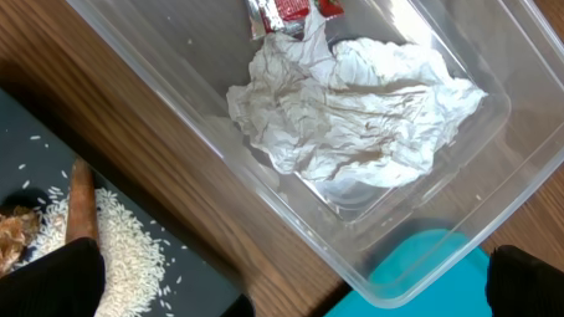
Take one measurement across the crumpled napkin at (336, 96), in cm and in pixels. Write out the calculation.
Actual span: about 15.6 cm
Edges: (263, 41), (432, 168)
Span in pixels = sqrt((432 - 263)^2 + (168 - 41)^2) = 211 px
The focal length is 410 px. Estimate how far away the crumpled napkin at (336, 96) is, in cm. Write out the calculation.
Distance = focal length * actual span / span in pixels = 410 * 15.6 / 211 = 30.3 cm
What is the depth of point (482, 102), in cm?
33.5
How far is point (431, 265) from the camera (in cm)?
24.8
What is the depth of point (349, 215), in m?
0.334
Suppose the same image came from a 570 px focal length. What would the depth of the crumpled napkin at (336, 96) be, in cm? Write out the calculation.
Distance = focal length * actual span / span in pixels = 570 * 15.6 / 211 = 42.1 cm
